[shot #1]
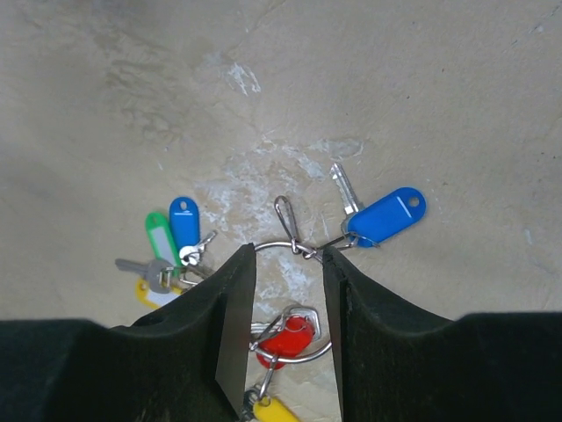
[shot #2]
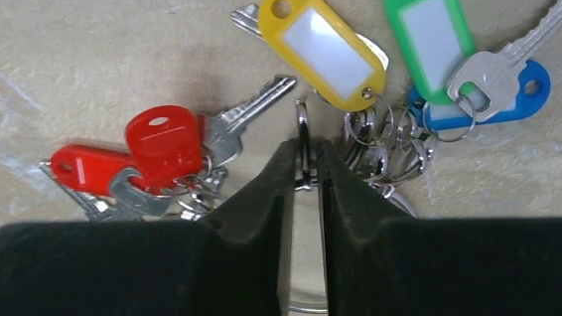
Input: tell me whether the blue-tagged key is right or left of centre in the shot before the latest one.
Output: left
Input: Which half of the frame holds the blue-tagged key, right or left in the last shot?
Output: right
